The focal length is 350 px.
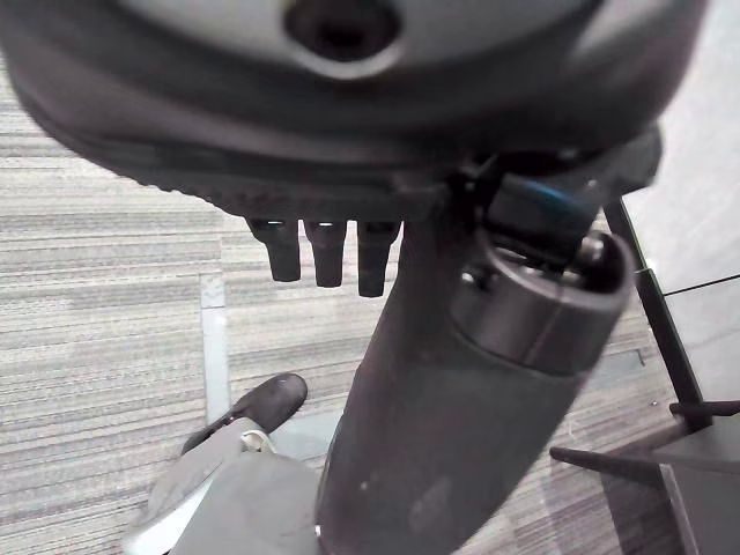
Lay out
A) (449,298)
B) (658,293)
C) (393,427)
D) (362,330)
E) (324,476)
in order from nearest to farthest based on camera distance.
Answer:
1. (449,298)
2. (393,427)
3. (324,476)
4. (362,330)
5. (658,293)

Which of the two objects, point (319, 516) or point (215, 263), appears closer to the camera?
point (319, 516)

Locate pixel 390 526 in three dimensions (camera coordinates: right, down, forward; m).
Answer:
(0.006, 0.074, 0.108)

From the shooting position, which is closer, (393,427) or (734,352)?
(393,427)

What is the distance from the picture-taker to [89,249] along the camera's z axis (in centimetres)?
54.2

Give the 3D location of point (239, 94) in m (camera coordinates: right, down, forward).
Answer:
(-0.016, -0.024, 0.043)

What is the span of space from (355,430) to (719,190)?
102.4 cm

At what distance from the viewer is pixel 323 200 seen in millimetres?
64

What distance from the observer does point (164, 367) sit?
21.00 inches

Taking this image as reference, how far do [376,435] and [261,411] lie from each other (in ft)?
1.430

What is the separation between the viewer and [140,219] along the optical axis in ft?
1.911

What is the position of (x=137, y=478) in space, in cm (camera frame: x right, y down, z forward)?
(-32.6, 26.3, 47.9)

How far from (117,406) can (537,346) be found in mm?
606

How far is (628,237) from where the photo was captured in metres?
0.933

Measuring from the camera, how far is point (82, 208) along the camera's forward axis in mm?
555

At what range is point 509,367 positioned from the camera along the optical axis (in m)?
0.067

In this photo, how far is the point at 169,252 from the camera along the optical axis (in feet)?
1.916

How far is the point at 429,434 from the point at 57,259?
0.662 metres

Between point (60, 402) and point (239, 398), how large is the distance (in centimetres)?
23.3

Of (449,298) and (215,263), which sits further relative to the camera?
(215,263)

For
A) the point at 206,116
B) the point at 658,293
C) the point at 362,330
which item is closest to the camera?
the point at 206,116

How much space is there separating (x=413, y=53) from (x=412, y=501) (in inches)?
4.12

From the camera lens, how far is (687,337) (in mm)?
832
